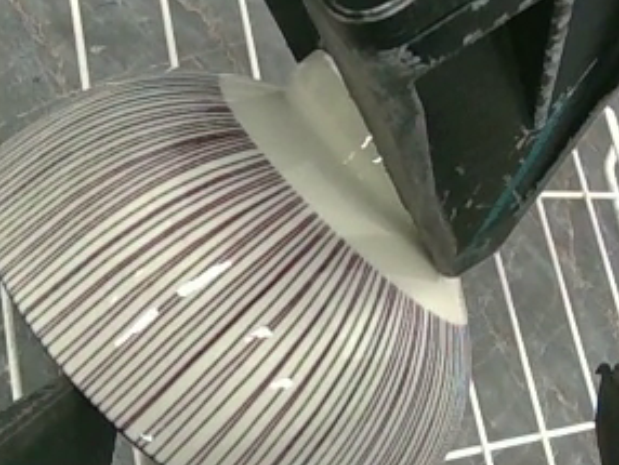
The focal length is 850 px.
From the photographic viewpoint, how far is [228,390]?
0.401 feet

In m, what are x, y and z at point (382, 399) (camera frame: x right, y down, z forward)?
(0.012, 0.027, 0.135)

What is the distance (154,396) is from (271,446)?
0.019 meters

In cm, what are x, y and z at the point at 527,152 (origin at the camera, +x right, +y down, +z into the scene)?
(3.5, -1.3, 13.5)

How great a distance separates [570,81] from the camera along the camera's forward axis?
0.419 feet

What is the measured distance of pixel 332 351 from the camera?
0.427 ft

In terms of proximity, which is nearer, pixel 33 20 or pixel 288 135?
pixel 288 135

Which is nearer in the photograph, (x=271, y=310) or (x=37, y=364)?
(x=271, y=310)

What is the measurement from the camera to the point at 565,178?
384mm

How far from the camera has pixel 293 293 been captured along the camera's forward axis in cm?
13.0

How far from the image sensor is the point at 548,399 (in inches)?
12.96

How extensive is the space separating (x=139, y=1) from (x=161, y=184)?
0.198 meters

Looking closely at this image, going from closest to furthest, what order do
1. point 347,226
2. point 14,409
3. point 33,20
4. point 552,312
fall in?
point 14,409, point 347,226, point 33,20, point 552,312

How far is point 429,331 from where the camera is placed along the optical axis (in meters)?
0.146

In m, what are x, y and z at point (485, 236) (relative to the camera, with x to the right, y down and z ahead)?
(0.032, 0.001, 0.150)

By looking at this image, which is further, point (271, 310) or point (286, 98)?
point (286, 98)

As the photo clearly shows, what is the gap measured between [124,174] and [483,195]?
0.057 m

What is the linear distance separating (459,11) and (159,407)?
0.068 m

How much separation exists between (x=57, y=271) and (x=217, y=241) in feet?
0.077

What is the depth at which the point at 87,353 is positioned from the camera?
11.9 cm

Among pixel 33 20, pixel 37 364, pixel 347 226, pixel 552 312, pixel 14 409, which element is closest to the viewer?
pixel 14 409

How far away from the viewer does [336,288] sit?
134 mm
